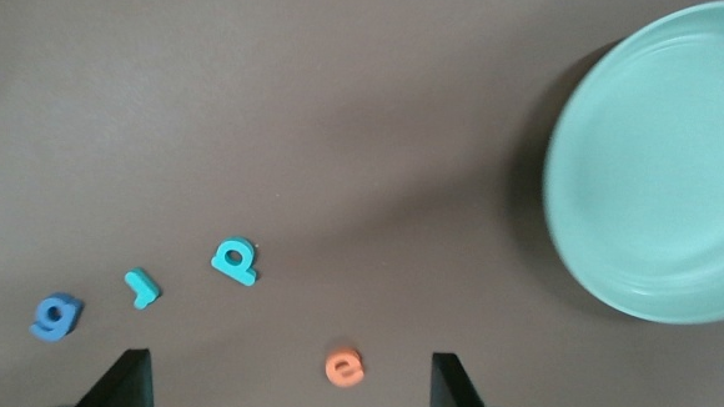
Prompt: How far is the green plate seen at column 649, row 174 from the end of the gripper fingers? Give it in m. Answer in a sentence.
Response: Right now, the green plate seen at column 649, row 174 is 0.273 metres from the gripper tips.

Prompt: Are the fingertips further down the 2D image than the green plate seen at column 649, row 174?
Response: Yes.

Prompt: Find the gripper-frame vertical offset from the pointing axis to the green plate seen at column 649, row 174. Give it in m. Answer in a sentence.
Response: The gripper's vertical error to the green plate seen at column 649, row 174, expressed in its own frame, is 0.051 metres up.

